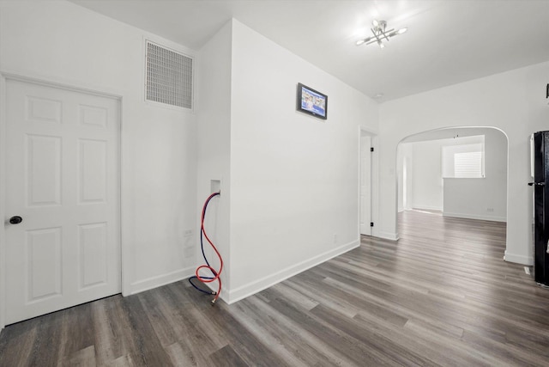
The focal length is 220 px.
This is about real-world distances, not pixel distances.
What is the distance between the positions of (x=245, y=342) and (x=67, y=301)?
189cm

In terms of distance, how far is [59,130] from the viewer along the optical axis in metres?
2.17

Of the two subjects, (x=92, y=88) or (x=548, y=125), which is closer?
(x=92, y=88)

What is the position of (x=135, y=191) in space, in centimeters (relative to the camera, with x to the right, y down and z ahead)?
(-159, 9, 255)

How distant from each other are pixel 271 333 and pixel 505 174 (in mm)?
8992

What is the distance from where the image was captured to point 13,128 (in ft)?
6.43

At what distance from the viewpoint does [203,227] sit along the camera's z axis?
9.36 feet

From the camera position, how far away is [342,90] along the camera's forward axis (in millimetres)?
3932

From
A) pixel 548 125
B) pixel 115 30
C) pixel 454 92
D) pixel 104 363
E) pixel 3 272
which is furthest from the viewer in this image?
pixel 454 92

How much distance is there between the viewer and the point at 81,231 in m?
2.30

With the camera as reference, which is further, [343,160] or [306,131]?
[343,160]

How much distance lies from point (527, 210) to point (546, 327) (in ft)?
7.24

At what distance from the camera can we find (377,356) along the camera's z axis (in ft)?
5.43

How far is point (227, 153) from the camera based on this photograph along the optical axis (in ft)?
7.89

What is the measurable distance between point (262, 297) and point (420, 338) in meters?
1.49

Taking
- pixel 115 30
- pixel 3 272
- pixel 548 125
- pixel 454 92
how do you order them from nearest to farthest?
pixel 3 272 < pixel 115 30 < pixel 548 125 < pixel 454 92

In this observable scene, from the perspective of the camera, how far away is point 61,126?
85.7 inches

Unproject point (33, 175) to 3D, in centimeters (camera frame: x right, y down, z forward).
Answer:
(-223, -7, 206)

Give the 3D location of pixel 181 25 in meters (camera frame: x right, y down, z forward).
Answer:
(-1.03, -1.76, 2.47)

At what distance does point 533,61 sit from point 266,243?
4.61 meters

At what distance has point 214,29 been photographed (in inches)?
101

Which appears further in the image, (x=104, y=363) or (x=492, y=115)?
(x=492, y=115)

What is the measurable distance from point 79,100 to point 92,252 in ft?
5.15
